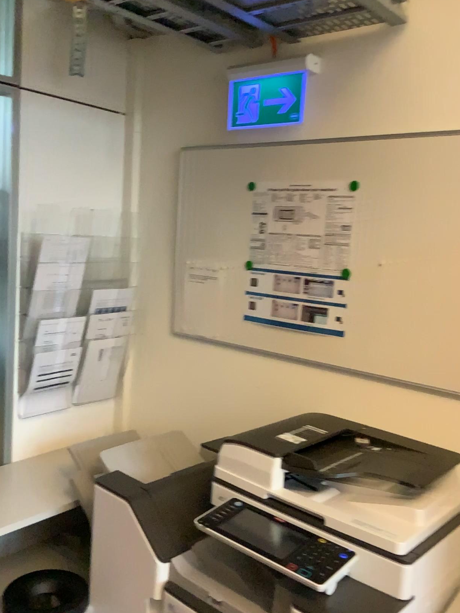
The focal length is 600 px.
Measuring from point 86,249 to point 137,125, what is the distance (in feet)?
1.86

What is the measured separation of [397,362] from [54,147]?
149 centimetres

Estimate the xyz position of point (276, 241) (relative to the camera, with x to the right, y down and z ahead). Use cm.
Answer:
(16, -23, 208)

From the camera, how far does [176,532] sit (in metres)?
1.71

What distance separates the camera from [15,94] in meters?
2.16

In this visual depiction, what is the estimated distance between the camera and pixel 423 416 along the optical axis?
5.96 ft

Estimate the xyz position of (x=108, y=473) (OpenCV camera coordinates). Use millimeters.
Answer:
(-369, 507, 1827)

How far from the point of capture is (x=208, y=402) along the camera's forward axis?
2.35m

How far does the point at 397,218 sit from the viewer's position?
1811mm

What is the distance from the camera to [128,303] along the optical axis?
2.57 m

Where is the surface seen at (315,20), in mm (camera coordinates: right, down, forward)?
(261, -872, 1835)

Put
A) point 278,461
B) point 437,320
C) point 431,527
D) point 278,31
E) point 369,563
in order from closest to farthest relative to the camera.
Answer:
point 369,563, point 431,527, point 278,461, point 437,320, point 278,31

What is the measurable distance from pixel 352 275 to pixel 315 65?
701 millimetres

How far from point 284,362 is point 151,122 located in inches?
44.6

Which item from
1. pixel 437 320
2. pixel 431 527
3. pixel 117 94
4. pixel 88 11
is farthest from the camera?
pixel 117 94

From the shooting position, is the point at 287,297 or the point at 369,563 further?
the point at 287,297

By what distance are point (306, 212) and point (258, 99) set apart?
44cm

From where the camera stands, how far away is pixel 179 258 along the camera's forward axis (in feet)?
7.81

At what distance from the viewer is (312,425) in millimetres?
1822

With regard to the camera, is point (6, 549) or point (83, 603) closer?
point (83, 603)

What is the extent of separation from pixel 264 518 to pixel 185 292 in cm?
107

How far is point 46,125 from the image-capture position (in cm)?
226

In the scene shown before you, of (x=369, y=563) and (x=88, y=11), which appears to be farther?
(x=88, y=11)
